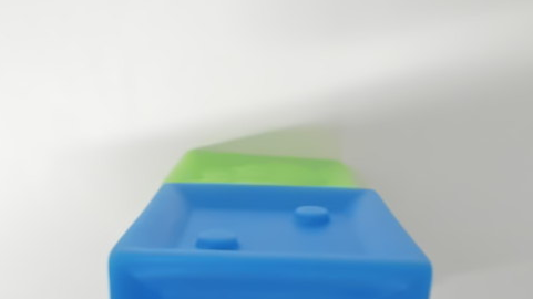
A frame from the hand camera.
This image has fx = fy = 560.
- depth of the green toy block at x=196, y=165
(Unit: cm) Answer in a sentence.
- From the viewpoint of this photo, the green toy block at x=196, y=165 is 17.6 cm away.
